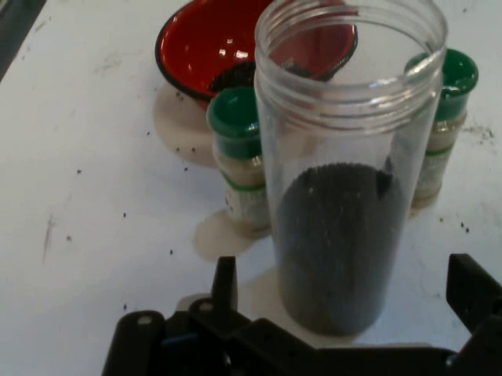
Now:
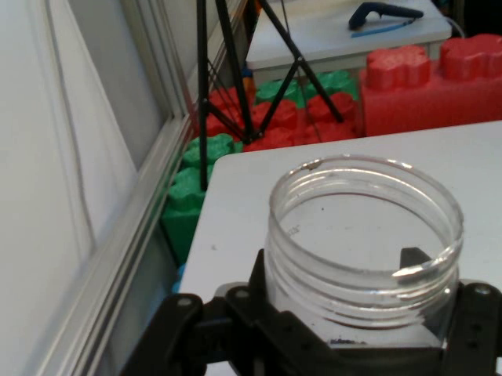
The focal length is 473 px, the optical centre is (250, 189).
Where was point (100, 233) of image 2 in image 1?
out of view
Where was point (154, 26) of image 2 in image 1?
out of view
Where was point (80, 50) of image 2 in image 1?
out of view
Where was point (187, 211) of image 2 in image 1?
out of view
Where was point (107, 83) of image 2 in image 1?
out of view
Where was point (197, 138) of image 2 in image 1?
out of view
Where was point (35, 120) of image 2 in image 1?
out of view
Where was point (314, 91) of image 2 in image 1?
out of view
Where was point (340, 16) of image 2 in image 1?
out of view
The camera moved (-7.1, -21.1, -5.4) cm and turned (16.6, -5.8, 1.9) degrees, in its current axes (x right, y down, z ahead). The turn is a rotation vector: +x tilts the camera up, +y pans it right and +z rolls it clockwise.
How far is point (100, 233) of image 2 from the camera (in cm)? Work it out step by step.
In image 1: out of view, so can't triangulate
Depth ≈ 89.5 cm
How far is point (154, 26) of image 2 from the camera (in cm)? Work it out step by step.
In image 1: out of view, so can't triangulate
Depth ≈ 114.5 cm
